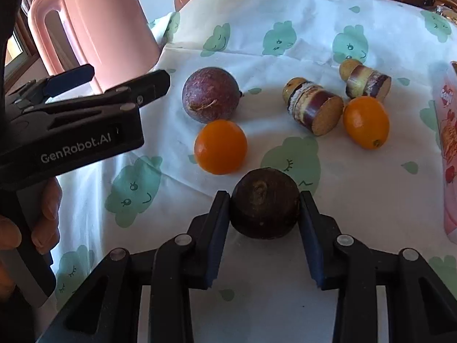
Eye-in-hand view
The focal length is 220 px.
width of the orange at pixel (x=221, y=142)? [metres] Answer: 0.03 metres
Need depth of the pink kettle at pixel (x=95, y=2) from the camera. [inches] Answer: 8 inches
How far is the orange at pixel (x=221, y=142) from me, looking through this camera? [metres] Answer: 0.14 metres
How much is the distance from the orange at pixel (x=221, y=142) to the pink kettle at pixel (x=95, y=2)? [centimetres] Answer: 29 centimetres
